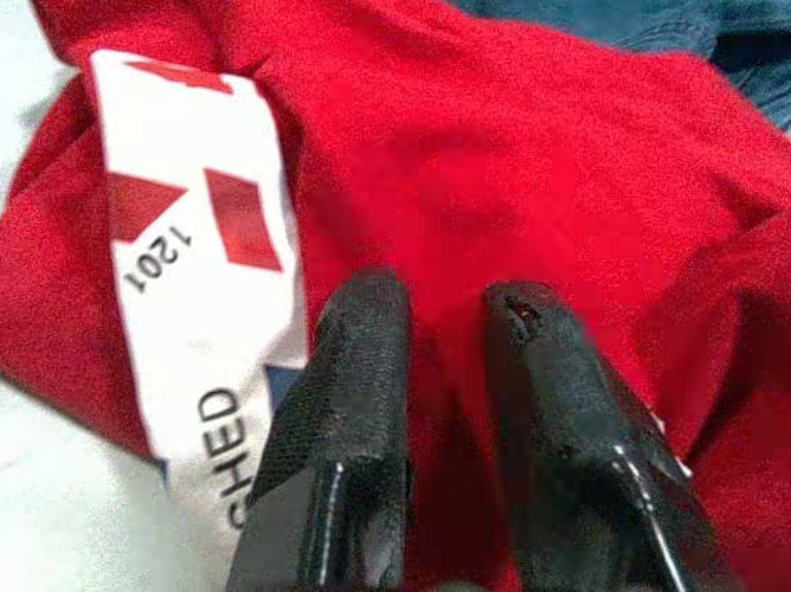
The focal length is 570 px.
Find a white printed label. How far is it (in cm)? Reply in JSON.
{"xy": [209, 286], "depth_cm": 11.3}
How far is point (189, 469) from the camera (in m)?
0.098
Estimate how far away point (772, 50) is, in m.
0.263
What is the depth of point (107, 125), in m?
0.121
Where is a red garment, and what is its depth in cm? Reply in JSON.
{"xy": [508, 134], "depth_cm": 13.4}
